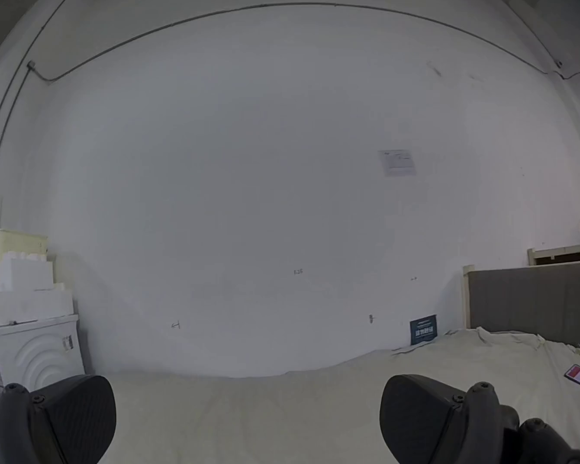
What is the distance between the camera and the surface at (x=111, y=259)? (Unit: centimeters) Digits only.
111.1
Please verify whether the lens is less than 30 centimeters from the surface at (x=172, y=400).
no
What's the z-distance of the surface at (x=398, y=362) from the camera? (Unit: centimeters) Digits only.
89.5
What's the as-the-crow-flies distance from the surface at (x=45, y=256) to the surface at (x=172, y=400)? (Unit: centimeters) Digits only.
103.4
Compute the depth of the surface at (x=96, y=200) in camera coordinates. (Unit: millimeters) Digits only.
1172
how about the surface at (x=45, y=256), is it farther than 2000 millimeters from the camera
no
